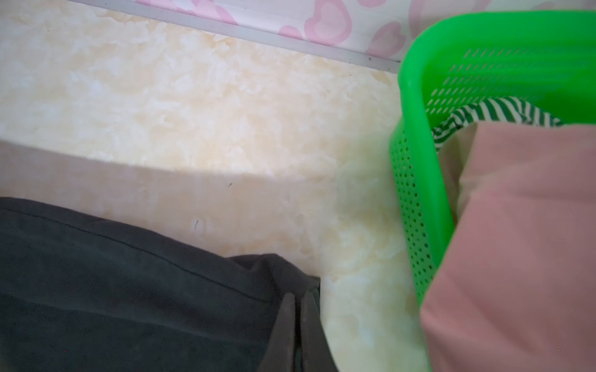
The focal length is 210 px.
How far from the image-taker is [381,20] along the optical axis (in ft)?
0.79

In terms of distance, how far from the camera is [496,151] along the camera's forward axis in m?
0.12

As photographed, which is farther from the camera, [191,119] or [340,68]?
[340,68]

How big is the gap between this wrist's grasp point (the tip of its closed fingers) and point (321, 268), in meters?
0.11

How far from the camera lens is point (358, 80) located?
9.93 inches

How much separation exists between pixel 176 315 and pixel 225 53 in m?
0.26

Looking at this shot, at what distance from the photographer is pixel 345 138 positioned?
23.4 centimetres

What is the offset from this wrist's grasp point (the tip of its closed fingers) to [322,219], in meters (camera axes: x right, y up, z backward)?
(0.028, 0.018, -0.119)

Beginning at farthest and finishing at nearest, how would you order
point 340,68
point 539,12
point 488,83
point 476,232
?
point 340,68
point 488,83
point 539,12
point 476,232

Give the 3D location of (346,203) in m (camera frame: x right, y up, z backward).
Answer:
(0.052, -0.018, -0.218)

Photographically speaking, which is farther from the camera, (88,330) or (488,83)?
(488,83)

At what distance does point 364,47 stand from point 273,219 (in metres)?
0.24

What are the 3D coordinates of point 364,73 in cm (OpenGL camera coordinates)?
(8.4, 12.9, -25.6)

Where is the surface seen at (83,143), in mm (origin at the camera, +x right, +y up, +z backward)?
(-220, 41, -216)

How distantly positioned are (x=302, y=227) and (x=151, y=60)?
0.25m

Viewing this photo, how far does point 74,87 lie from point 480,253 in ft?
1.23

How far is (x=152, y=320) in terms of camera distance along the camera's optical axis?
0.562ft

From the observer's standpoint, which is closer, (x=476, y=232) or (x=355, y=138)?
(x=476, y=232)

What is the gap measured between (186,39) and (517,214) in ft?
1.08

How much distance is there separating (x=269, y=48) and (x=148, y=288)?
26.6cm

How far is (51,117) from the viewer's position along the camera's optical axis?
22.0 cm

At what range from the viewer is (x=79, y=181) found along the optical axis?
20.7 cm

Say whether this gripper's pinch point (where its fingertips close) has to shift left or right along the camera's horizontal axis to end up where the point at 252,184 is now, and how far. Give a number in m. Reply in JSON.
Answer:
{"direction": "left", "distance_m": 0.044}

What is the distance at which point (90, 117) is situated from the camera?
22.3 cm

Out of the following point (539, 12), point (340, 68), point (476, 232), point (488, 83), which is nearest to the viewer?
point (476, 232)

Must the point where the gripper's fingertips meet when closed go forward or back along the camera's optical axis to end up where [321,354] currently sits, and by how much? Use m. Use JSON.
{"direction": "back", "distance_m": 0.033}

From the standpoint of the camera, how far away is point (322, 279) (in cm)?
20.0
